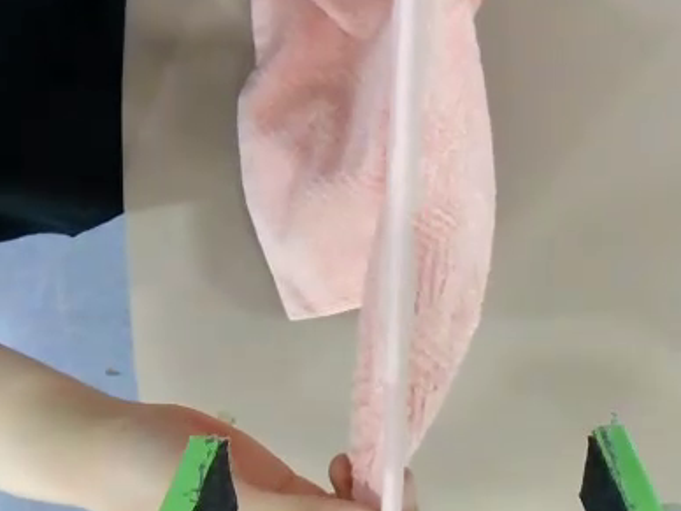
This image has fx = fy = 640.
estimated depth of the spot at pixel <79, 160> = 22.4 inches
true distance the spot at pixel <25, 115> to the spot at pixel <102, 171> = 4.9 inches
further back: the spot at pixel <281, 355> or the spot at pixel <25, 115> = the spot at pixel <281, 355>
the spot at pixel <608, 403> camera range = 20.2 inches
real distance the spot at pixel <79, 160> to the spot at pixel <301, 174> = 8.7 inches
